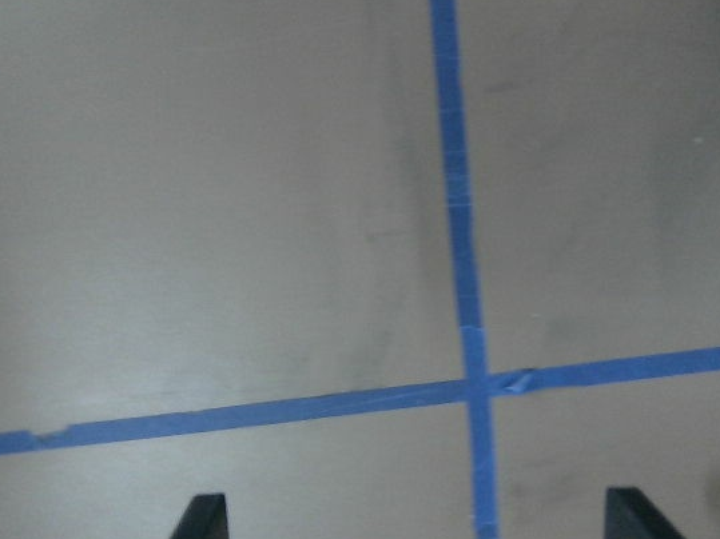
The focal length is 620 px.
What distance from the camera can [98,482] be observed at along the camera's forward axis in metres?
0.266

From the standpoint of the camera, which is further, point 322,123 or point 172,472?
point 172,472

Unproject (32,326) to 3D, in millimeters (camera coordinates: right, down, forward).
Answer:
(-136, 24, 258)

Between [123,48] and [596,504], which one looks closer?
[123,48]

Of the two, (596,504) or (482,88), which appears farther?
(596,504)

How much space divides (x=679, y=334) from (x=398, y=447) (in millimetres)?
125

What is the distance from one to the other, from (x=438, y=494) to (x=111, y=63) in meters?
0.221

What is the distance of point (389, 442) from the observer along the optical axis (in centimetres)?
26.1

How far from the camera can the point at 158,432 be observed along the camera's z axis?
0.263 meters

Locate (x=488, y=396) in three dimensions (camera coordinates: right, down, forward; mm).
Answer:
(53, 53, 257)

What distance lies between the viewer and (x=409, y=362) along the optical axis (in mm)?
256

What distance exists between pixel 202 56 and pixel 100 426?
6.24 inches

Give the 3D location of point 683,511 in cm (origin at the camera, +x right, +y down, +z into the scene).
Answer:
(13.9, 10.4, 26.2)

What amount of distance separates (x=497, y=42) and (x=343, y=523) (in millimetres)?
208

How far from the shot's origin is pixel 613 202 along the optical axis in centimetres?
24.6

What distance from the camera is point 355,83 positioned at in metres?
0.242

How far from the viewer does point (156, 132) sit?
0.808ft

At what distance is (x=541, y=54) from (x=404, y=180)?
0.233 ft

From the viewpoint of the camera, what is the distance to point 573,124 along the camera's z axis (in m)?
0.242

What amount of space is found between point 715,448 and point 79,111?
0.295 metres

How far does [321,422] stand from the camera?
0.261 meters
